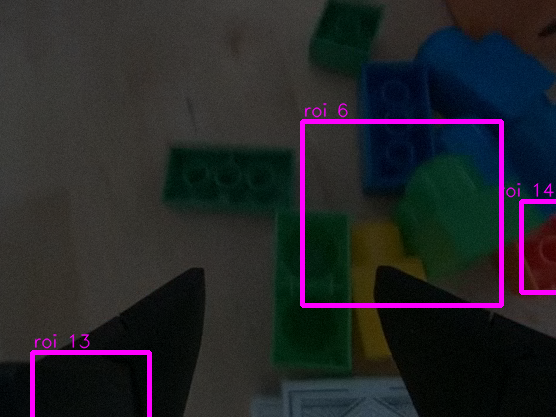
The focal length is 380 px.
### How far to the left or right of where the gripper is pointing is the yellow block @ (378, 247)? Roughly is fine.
Right by 0.04m.

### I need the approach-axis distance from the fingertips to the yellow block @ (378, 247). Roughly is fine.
0.05m.

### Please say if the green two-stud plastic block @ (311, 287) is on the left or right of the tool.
Right.

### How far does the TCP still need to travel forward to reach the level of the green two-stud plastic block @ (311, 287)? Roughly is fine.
0.04m.

